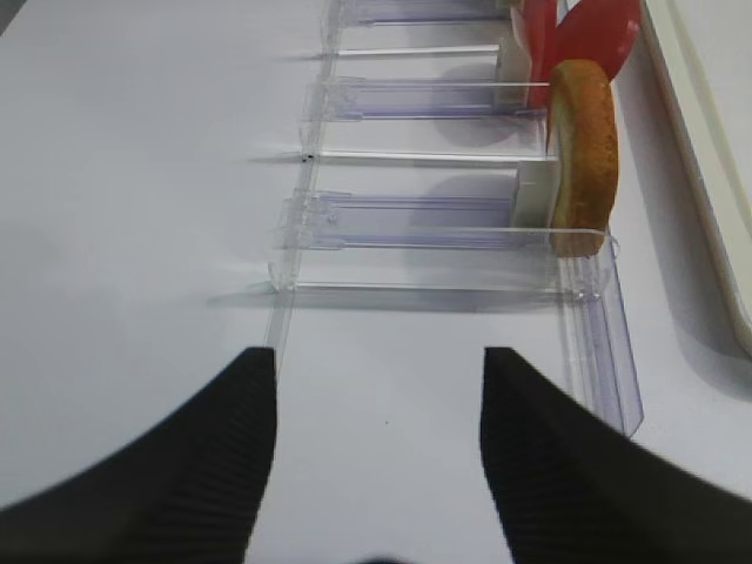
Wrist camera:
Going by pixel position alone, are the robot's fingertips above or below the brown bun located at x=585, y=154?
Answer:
below
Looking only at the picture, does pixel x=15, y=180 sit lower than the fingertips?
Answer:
no
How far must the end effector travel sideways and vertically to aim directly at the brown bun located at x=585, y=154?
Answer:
right by 0.091 meters, up by 0.019 meters
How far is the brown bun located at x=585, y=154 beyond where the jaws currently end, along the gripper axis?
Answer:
approximately 0.147 meters
